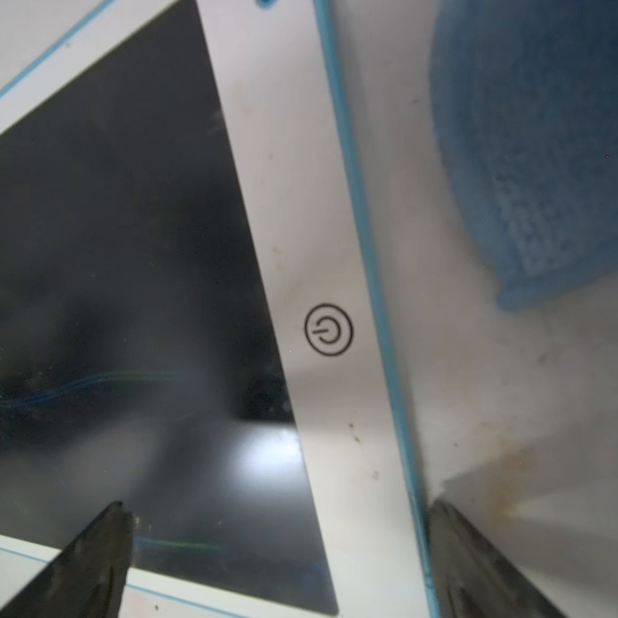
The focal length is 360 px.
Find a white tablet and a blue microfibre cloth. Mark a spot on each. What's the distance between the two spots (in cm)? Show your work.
White tablet: pixel (114, 261), depth: about 12.0 cm
Blue microfibre cloth: pixel (609, 110), depth: about 6.3 cm
Gap in the image plane: about 11.2 cm
Depth gap = 12.0 - 6.3 = 5.7 cm
Distance = sqrt(gap in the image plane^2 + depth gap^2) = sqrt(11.2^2 + 5.7^2) = 12.6 cm
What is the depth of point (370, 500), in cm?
10.0
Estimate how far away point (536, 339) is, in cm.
7.5
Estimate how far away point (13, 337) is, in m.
0.155
